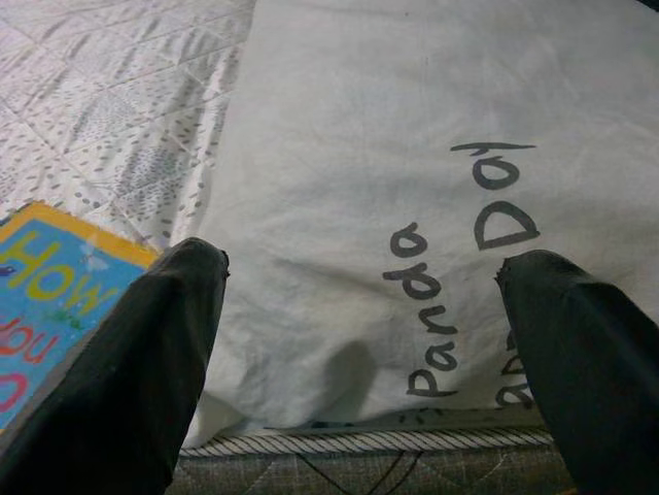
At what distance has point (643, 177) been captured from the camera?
0.161 m

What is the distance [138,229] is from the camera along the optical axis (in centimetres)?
36.1

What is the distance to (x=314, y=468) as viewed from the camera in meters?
0.243

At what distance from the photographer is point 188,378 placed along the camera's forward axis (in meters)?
0.078

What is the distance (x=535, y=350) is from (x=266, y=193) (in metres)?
0.161

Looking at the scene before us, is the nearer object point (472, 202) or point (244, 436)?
point (472, 202)

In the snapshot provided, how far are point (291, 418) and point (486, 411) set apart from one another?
0.118 meters

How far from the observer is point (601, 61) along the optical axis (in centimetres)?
20.7

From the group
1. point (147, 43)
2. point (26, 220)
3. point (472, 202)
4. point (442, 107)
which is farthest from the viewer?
point (147, 43)

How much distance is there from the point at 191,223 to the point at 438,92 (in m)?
0.247

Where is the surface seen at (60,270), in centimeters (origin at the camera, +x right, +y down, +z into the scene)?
(-21.3, 2.0, 32.6)

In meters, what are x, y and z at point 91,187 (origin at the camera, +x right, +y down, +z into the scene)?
(-0.229, -0.054, 0.396)

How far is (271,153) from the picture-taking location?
228mm

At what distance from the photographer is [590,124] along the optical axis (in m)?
0.182

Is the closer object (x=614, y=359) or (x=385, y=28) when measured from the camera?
(x=614, y=359)

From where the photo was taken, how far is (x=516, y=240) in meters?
0.170

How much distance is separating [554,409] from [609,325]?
0.024 m

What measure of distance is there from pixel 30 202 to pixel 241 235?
0.913 feet

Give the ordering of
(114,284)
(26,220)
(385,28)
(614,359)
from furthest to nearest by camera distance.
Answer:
1. (26,220)
2. (114,284)
3. (385,28)
4. (614,359)

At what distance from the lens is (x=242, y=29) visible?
650 mm

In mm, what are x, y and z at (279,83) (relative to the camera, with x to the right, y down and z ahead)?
(-33, -99, 256)

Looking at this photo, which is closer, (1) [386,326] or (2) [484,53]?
(1) [386,326]

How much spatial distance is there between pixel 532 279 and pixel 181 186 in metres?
0.374
